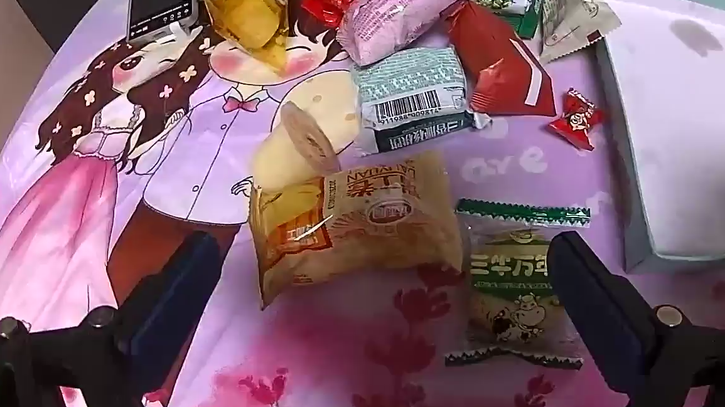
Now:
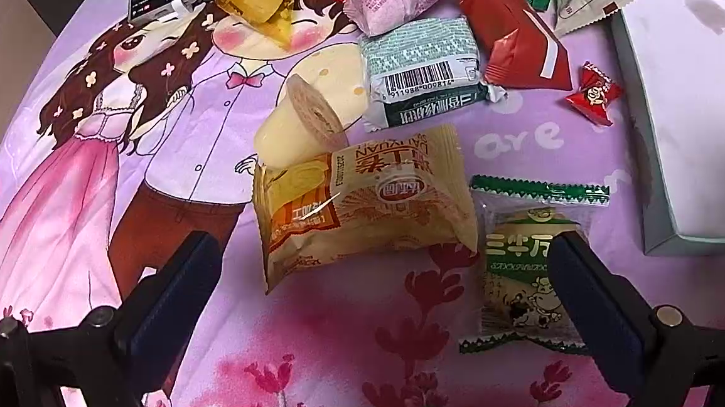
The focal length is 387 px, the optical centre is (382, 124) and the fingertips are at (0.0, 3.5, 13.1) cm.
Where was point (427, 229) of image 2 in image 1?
[414, 250]
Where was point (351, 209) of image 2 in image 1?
[342, 231]
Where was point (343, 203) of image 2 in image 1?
[334, 225]
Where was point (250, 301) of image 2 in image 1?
[245, 317]
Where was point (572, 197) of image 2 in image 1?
[553, 219]
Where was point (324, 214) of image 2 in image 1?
[317, 235]
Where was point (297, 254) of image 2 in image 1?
[291, 272]
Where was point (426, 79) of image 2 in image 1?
[414, 108]
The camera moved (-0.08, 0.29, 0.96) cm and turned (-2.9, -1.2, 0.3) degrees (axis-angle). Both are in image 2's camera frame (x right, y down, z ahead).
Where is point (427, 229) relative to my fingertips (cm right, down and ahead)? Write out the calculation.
In image 1: (414, 250)
Lens distortion: small
Corrected for the turn = (414, 250) rotated by (2.9, 1.2, -0.3) degrees = (422, 229)
Shift in x = 422 - 427 = -5 px, too small to triangulate
Depth by eye: about 14.6 cm
Right of the camera: about 1.8 cm
Down from the camera: about 4.1 cm
Offset = (right, down, depth) - fingertips = (1.8, 4.1, 14.6) - (0.0, 3.5, 13.1) = (1.8, 0.6, 1.5) cm
Between the fingers? maybe
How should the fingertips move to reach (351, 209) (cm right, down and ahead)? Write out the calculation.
In image 1: (342, 231)
Lens distortion: small
Corrected for the turn = (342, 231) rotated by (2.9, 1.2, -0.3) degrees = (351, 210)
Shift in y = 210 - 209 = 1 px, too small to triangulate
Depth by eye: about 14.4 cm
Right of the camera = (x - centre x) * depth / focal length = (351 - 382) * 14.4 / 387 = -1.2 cm
Down from the camera = (y - centre y) * depth / focal length = (209 - 124) * 14.4 / 387 = 3.2 cm
Offset = (right, down, depth) - fingertips = (-1.2, 3.2, 14.4) - (0.0, 3.5, 13.1) = (-1.2, -0.3, 1.3) cm
Between the fingers? maybe
